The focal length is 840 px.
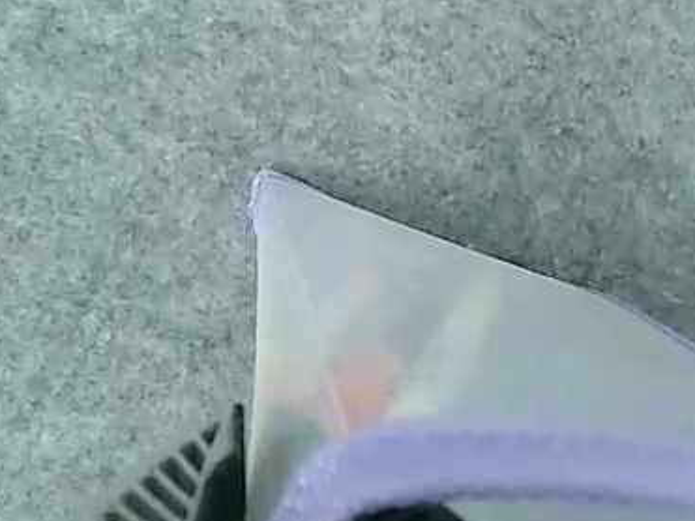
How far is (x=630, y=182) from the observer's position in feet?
1.023

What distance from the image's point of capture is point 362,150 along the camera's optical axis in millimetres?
292

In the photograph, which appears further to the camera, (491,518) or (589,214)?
(589,214)

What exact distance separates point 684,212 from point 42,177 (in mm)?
226

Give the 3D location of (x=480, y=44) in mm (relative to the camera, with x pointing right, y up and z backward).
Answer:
(47, 76, -303)

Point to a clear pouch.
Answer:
[506, 370]

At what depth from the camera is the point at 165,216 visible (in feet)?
0.906

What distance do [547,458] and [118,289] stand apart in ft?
0.662

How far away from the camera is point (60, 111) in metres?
0.271

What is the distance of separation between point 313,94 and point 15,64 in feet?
0.316

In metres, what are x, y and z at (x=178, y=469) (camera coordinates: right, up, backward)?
(-0.023, -0.029, -0.116)

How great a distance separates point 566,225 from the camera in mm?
306

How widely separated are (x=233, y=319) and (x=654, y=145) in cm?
16.5

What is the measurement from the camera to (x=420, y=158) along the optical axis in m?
0.296

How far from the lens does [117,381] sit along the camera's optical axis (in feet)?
0.884

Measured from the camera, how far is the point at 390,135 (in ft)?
0.965
